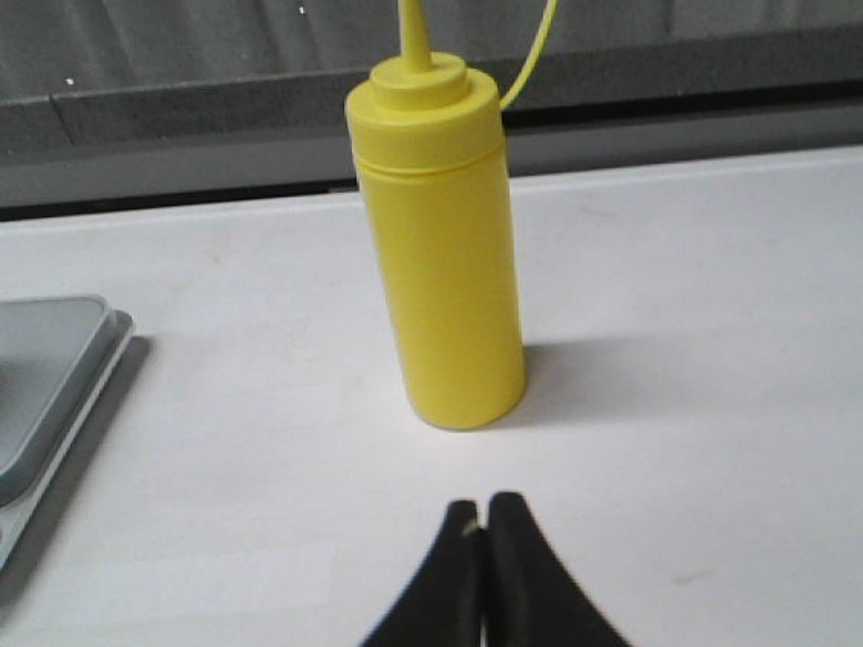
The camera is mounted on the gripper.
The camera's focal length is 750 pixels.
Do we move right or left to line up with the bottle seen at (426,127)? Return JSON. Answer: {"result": "left"}
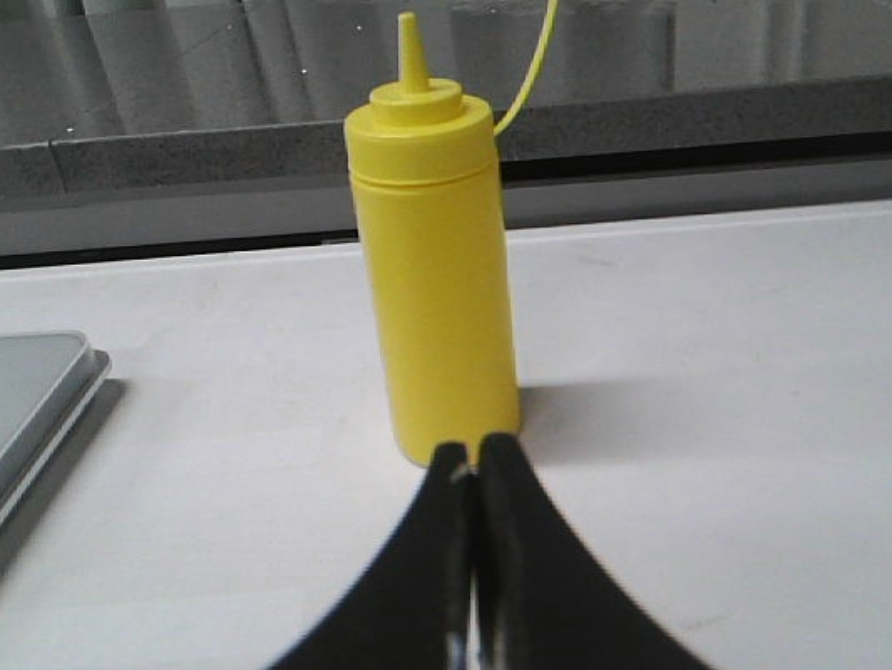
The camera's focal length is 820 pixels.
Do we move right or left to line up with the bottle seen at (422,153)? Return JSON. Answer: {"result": "left"}
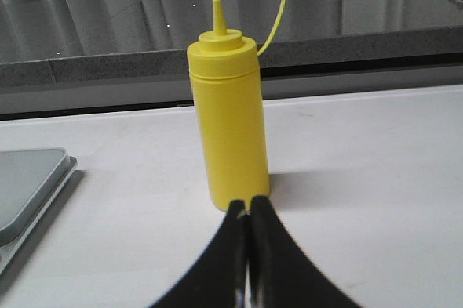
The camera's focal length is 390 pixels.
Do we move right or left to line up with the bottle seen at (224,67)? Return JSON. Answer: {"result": "left"}
